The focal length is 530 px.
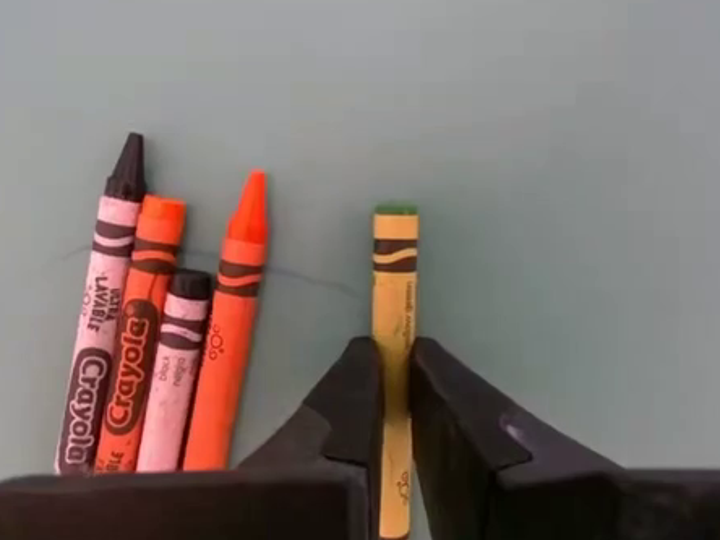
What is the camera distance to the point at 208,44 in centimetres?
9.0

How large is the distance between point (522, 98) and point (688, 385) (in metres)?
0.061

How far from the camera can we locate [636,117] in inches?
3.53

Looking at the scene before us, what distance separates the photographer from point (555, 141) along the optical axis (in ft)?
0.298

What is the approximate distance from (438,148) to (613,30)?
0.034 meters

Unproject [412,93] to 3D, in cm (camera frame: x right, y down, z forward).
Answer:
(0.9, -3.0, 9.0)

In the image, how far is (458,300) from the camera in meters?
0.096

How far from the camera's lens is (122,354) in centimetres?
9.6

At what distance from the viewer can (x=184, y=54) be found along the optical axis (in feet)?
0.296

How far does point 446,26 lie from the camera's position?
8.8 centimetres

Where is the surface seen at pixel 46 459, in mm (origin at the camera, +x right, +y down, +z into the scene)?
(-65, 39, 106)

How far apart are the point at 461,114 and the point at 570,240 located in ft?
0.097

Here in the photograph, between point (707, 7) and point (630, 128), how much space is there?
0.022m

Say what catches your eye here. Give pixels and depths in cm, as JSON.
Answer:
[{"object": "table", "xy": [602, 188], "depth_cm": 9.2}, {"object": "crayons", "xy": [164, 359], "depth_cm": 9.5}, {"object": "green-tipped crayon", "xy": [391, 304], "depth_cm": 9.6}]

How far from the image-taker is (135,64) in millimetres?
91
